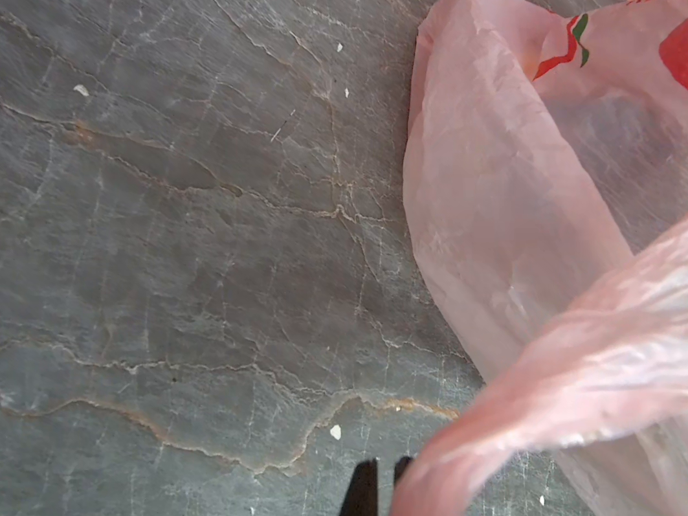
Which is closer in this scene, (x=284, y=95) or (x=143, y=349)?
(x=143, y=349)

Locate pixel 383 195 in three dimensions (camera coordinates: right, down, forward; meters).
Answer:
(0.026, -0.037, 0.267)

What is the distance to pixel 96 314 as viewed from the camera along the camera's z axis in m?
0.19

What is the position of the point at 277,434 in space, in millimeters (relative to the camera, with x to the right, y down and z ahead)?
(-29, 77, 213)

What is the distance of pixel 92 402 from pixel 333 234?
0.13m

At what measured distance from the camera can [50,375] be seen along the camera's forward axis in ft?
0.59

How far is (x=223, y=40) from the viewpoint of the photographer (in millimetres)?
240

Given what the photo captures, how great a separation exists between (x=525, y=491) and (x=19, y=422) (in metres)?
0.26

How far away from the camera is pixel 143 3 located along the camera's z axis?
0.22m

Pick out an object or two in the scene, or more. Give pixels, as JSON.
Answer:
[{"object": "plastic bag", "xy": [544, 225]}]

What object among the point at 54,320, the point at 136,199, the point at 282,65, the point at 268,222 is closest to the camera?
the point at 54,320

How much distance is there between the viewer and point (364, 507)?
80 millimetres

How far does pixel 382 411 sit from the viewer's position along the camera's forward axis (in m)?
0.24

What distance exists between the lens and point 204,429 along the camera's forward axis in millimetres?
201

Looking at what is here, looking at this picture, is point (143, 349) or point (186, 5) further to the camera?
point (186, 5)

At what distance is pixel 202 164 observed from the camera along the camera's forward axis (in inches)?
8.75

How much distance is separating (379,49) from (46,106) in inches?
7.48
